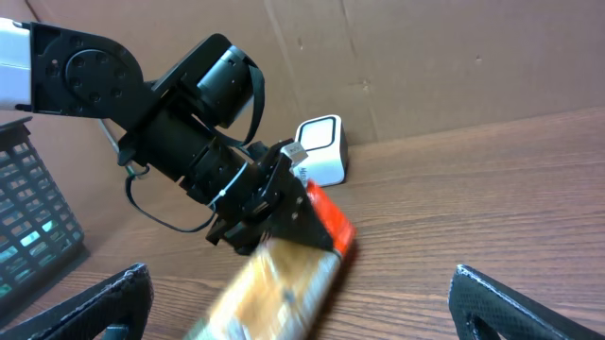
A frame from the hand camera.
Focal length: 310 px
The distance between the lens and the spot at (380, 135) is 63.0 cm.
The brown cardboard wall near (454, 67) lies at roughly 51.9 cm from the camera.
In the real scene, the brown cardboard wall near (454, 67) and the spot at (475, 315) are separated by 53.2 cm, point to point.
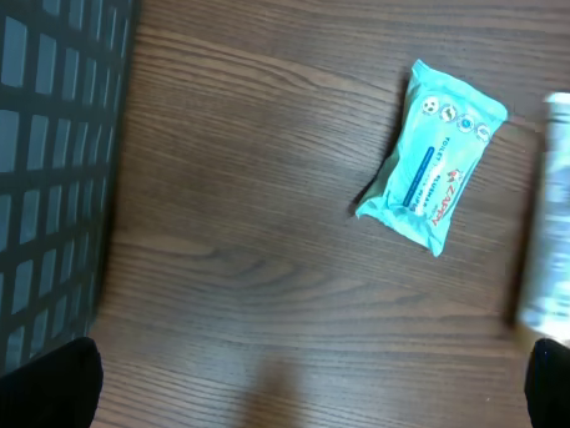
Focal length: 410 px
The distance between the lens and the basket near (6, 181) is 18.4 cm.
The spot at (13, 376) lies at roughly 7.6 cm from the camera.
In the real scene, the teal packet near (432, 157) and the spot at (13, 376) are separated by 28.3 cm, point to point.
